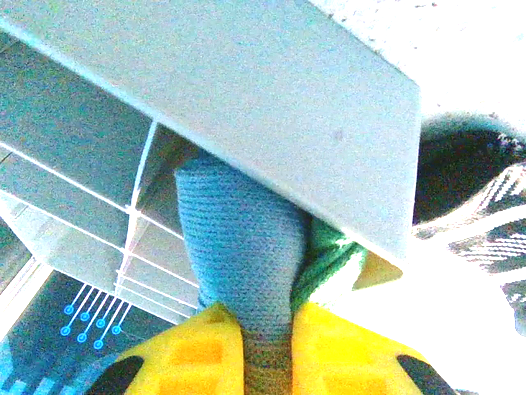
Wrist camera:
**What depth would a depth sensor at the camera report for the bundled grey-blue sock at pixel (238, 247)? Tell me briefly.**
Roughly 8.2 cm.

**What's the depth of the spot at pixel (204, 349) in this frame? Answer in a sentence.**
That's 6.8 cm.

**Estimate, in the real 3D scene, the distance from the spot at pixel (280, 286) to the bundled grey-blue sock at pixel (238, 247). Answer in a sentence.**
They're about 1.5 cm apart.

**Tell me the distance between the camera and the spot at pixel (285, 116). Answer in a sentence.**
Its depth is about 8.4 cm.

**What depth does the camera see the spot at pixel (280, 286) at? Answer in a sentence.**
The camera is 8.3 cm from the spot at pixel (280, 286).

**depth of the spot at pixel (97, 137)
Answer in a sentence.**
It's roughly 12.1 cm from the lens.

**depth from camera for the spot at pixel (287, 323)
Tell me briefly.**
Maybe 8.2 cm.

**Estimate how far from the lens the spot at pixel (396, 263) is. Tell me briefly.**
Maybe 8.5 cm.

